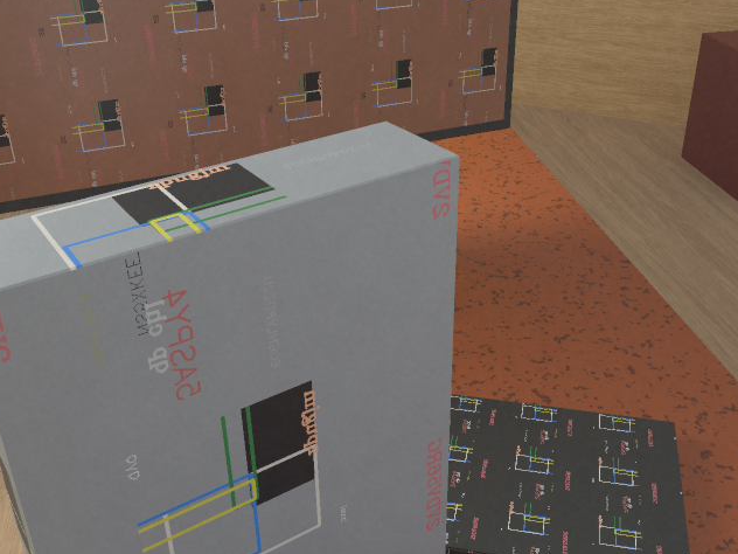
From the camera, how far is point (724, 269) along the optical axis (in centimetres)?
261.4

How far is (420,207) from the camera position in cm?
37.8

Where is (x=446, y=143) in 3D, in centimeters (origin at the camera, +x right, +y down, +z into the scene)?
(10.9, -18.7, 121.1)

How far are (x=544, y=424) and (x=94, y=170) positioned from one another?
472 millimetres

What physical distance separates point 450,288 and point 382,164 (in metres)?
0.074

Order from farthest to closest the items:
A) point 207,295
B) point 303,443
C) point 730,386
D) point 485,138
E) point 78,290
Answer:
1. point 485,138
2. point 730,386
3. point 303,443
4. point 207,295
5. point 78,290

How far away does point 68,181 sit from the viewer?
2.647ft

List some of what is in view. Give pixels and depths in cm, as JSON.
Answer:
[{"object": "book", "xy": [562, 487], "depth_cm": 60.4}, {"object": "monitor", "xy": [203, 70], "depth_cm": 80.6}]

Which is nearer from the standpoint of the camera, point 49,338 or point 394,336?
point 49,338

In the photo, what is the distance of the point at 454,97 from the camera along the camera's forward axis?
921 millimetres

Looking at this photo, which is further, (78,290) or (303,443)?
(303,443)

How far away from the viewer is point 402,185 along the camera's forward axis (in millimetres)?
367

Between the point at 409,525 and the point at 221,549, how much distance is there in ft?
0.385

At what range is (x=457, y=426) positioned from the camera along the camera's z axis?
0.663 meters

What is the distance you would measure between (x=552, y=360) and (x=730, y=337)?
5.709 feet

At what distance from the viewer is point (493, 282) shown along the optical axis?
0.876 metres

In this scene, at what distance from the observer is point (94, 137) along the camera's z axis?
2.613ft

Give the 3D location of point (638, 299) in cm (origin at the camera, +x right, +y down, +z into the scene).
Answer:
(26.1, 2.2, 84.2)
